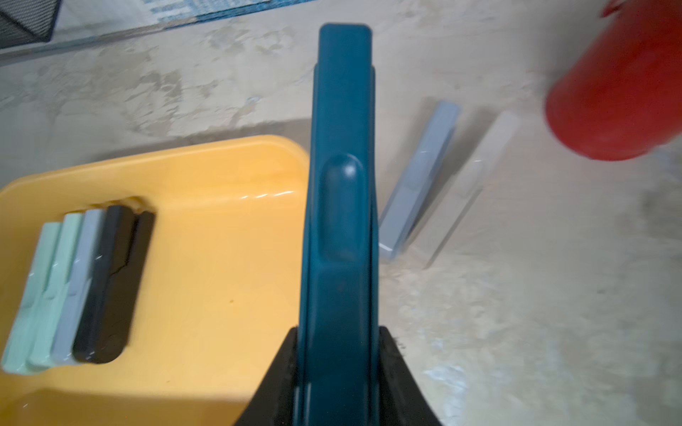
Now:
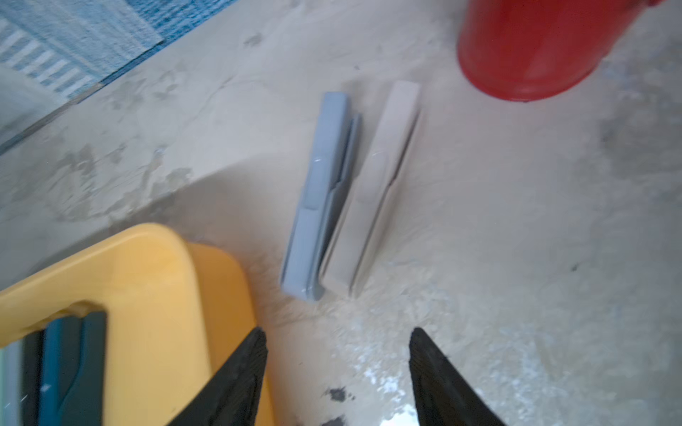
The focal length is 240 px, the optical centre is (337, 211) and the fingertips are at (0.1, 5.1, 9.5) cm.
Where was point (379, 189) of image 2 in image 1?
[472, 189]
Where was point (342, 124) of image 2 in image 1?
[450, 130]
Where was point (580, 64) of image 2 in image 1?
[639, 144]
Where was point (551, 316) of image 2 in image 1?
[575, 322]
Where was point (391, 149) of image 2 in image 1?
[490, 162]
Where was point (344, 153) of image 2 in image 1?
[441, 153]
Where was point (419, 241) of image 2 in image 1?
[484, 240]
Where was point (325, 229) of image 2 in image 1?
[419, 208]
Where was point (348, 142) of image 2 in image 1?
[446, 145]
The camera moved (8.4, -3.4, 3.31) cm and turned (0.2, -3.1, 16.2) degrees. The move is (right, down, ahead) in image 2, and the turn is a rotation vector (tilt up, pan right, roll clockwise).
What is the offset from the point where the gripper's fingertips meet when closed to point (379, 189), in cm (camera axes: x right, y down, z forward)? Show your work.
In image 1: (472, 189)
Lens distortion: small
Without the rotation = (472, 189) rotated by (-0.2, 3.1, -16.2) degrees = (477, 149)
Shift in x = 477 - 379 = 98 px
Pixels from centre = 477 - 337 = 140 px
Depth = (focal length * move right - pixels from centre * move ahead) / shift = (240 * 8.4 - 140 * 3.31) / 98 = (2016 - 463.4) / 98 = 1552.6 / 98 = 15.8 cm
Right of the camera = (x - centre x) * depth / focal length = (379 - 337) * 15.8 / 240 = 2.8 cm
Down from the camera = (y - centre y) * depth / focal length = (189 - 211) * 15.8 / 240 = -1.4 cm
Offset = (right, down, depth) - fingertips = (2.8, -1.4, 15.8) - (0.1, 5.1, 9.5) = (2.7, -6.5, 6.3) cm
Would the fingertips close on that exact spot? no
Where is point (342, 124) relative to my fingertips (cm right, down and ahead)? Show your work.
In image 1: (450, 130)
Lens distortion: small
Without the rotation = (450, 130) rotated by (-0.2, 3.1, -16.2) degrees = (438, 98)
Shift in x = 438 - 342 = 96 px
Pixels from centre = 438 - 337 = 101 px
Depth = (focal length * move right - pixels from centre * move ahead) / shift = (240 * 8.4 - 101 * 3.31) / 96 = (2016 - 334.31) / 96 = 1681.69 / 96 = 17.5 cm
Right of the camera ≈ 0.4 cm
Down from the camera ≈ -6.0 cm
Offset = (right, down, depth) - fingertips = (0.4, -6.0, 17.5) - (0.1, 5.1, 9.5) = (0.3, -11.1, 8.0) cm
Would the fingertips close on that exact spot? no
